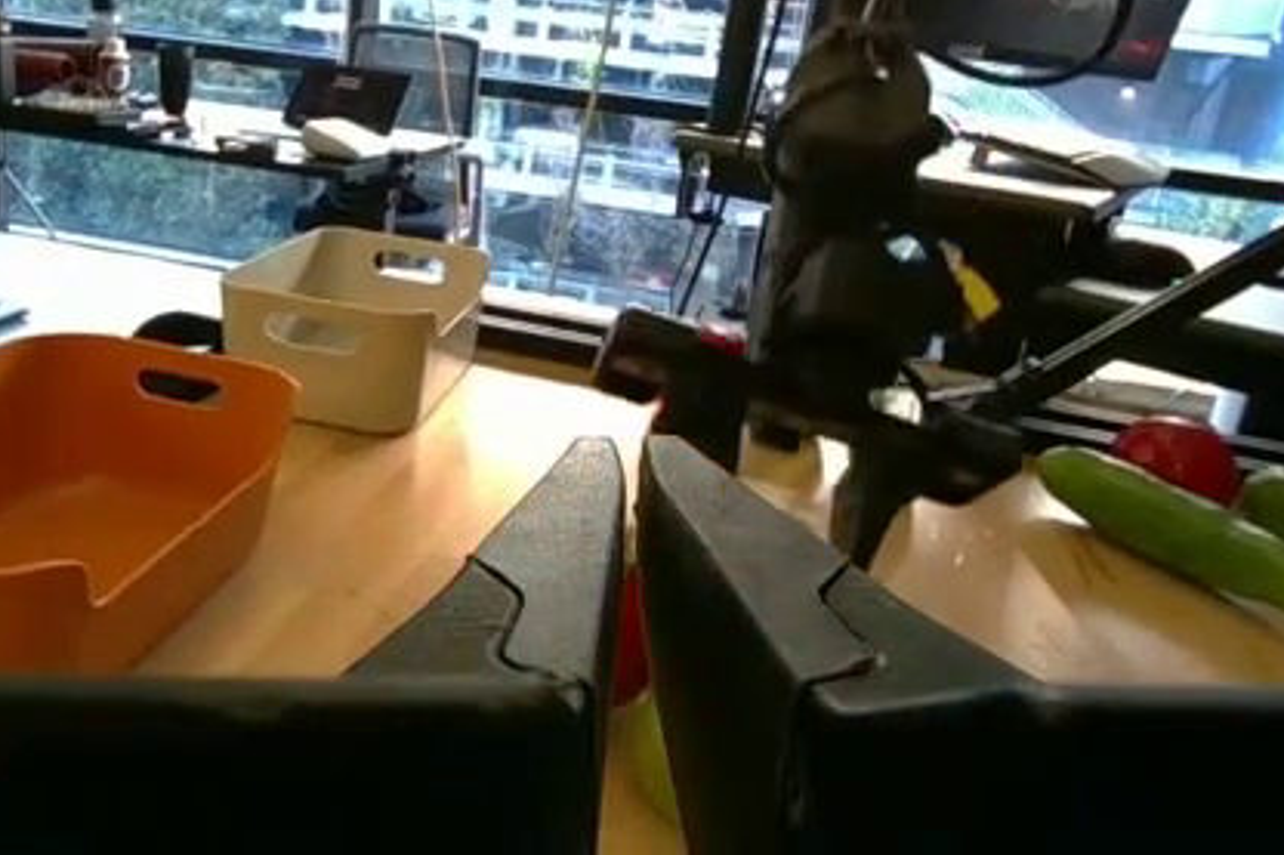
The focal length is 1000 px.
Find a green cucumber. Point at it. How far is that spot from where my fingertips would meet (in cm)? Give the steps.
Where the fingertips would meet: at (629, 486), depth ≈ 11.0 cm
Green cucumber: at (1177, 529), depth ≈ 53.9 cm
Forward = object depth - fingertip depth = 53.9 - 11.0 = 42.9 cm
Right of the fingertips ≈ 33.9 cm
Down from the fingertips ≈ 9.9 cm
Total distance = √(forward² + right² + down²) = √(42.9² + 33.9² + 9.9²) = 55.6 cm
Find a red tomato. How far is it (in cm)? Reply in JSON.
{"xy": [1177, 449], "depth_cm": 60.2}
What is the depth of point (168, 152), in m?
2.305
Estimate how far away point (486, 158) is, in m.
3.212
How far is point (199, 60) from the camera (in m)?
3.155
